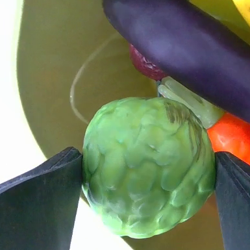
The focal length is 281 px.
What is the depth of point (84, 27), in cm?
20.2
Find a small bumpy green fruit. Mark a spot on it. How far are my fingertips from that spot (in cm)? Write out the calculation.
Where the fingertips would meet: at (148, 156), depth ≈ 14.9 cm
Small bumpy green fruit: at (147, 166), depth ≈ 11.5 cm
Ahead = object depth − fingertip depth = 11.5 − 14.9 = -3.4 cm
Right of the fingertips ≈ 0.0 cm
Down from the fingertips ≈ 0.0 cm
Total distance = √(ahead² + right² + down²) = √((-3.4)² + 0.0² + 0.0²) = 3.4 cm
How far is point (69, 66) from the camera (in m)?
0.212
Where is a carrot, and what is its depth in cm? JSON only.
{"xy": [243, 142], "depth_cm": 22.0}
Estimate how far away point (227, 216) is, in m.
0.120
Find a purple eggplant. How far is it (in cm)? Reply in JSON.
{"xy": [230, 71], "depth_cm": 15.8}
